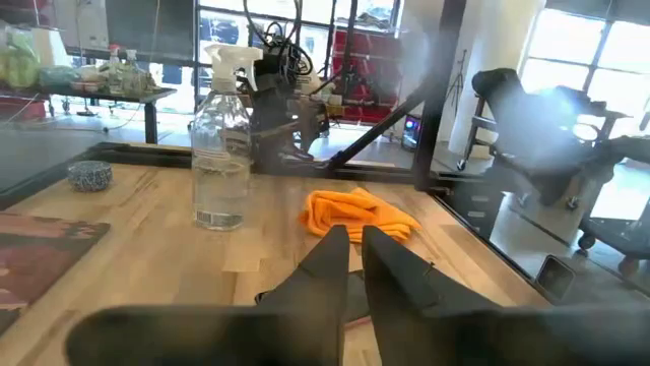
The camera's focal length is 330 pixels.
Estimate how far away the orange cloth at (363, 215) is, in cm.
55.8
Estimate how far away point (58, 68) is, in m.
2.11
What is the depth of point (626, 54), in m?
3.21
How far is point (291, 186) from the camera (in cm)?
70.6
